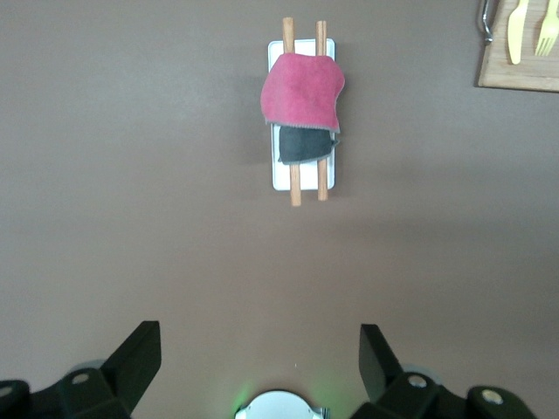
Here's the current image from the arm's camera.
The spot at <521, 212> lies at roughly 59 centimetres from the camera.
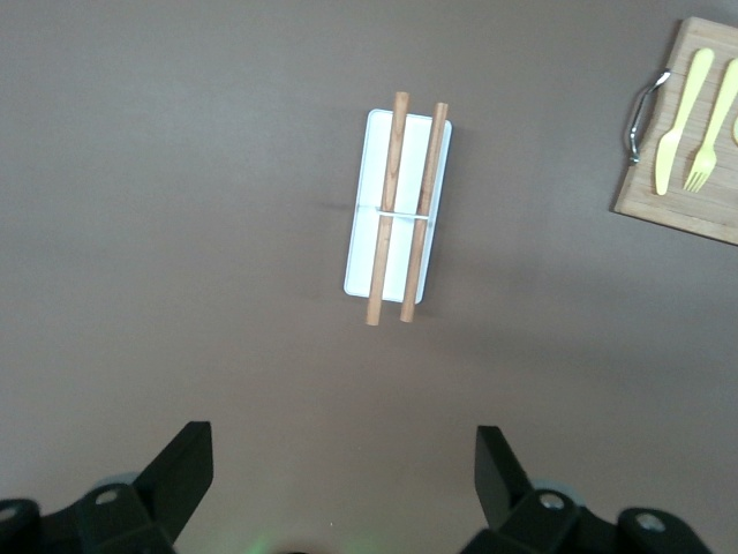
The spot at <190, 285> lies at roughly 61 centimetres from the camera.
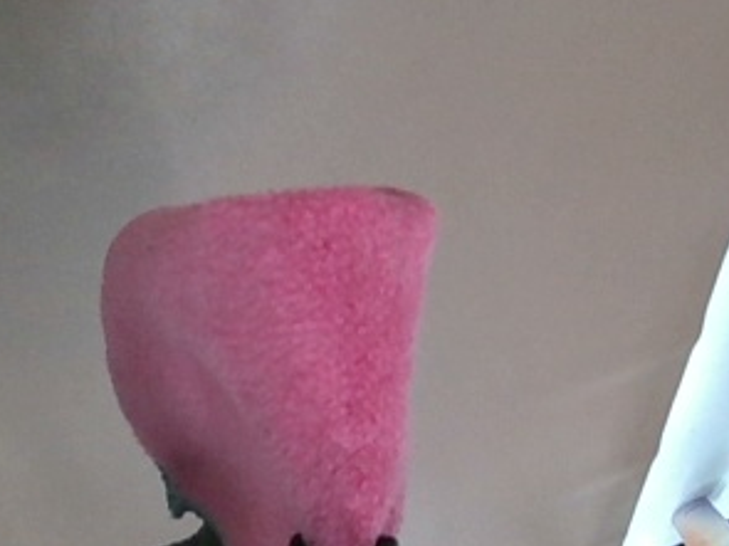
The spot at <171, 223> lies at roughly 17 centimetres from the camera.
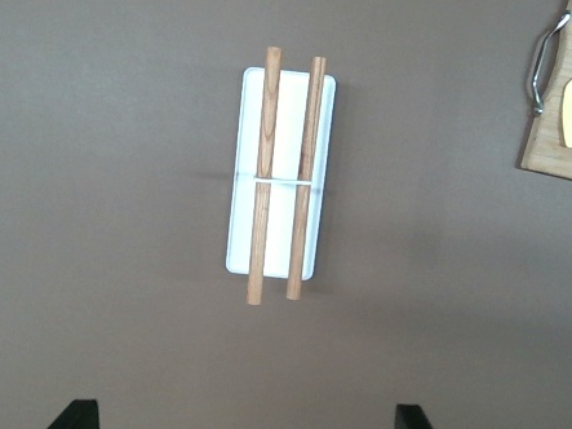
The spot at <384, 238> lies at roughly 61 centimetres from the camera.
